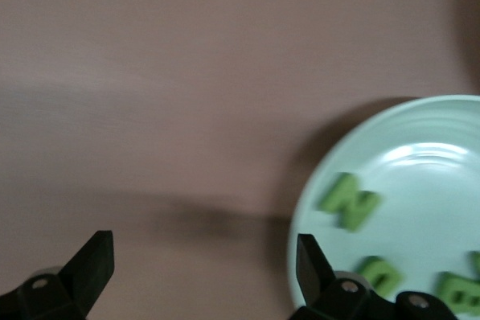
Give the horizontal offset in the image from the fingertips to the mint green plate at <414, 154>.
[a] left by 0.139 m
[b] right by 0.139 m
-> [b]
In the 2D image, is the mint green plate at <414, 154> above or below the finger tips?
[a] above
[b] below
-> [a]
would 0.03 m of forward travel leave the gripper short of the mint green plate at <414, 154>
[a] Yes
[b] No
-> [a]
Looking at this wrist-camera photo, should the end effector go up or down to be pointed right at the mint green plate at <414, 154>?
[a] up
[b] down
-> [a]
